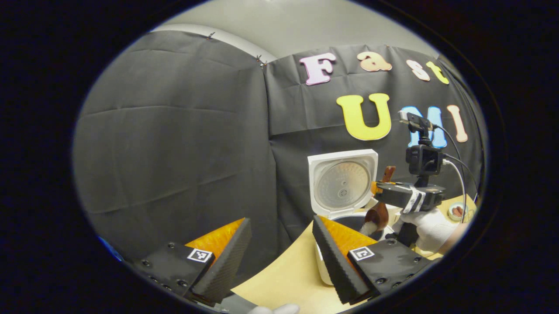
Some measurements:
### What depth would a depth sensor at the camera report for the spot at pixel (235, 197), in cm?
From the lens, the spot at pixel (235, 197) is about 74.1 centimetres away.

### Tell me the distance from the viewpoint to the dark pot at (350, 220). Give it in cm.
The dark pot at (350, 220) appears at a camera distance of 44.2 centimetres.

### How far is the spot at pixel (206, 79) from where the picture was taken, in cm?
The depth of the spot at pixel (206, 79) is 60.8 centimetres.

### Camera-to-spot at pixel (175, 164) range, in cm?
Relative to the camera, the spot at pixel (175, 164) sits at a depth of 48.6 centimetres.

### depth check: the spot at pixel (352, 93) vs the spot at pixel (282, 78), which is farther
Of the spot at pixel (352, 93) and the spot at pixel (282, 78), the one with the larger depth is the spot at pixel (282, 78).

